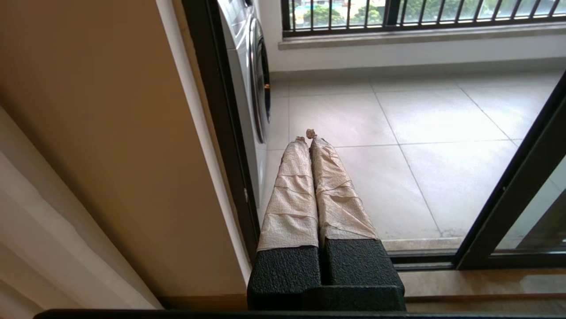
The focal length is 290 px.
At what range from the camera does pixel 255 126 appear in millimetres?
1022

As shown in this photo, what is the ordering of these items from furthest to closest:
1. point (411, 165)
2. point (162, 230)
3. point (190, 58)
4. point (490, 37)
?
point (490, 37)
point (411, 165)
point (162, 230)
point (190, 58)

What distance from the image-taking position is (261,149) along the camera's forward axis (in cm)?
121.9

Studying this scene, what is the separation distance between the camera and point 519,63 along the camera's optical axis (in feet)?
6.620

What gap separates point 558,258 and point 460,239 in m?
0.280

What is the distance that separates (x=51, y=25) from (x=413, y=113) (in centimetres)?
173.8

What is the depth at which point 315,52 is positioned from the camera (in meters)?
2.057

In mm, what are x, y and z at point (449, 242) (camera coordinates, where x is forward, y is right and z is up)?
(1067, 627, -292)

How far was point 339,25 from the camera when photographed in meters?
2.046

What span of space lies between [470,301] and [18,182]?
46.36 inches

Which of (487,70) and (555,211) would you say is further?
(487,70)

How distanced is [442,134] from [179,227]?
146.3 centimetres

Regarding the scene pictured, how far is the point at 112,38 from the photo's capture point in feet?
1.216

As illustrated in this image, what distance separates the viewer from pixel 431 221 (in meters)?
1.175

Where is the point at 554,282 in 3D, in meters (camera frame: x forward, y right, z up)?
(0.931, 0.894, -0.385)

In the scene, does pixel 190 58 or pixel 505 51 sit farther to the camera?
pixel 505 51

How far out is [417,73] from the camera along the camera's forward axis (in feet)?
6.681

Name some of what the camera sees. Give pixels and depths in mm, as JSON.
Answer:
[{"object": "tan inner wall", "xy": [102, 146], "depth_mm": 495}]
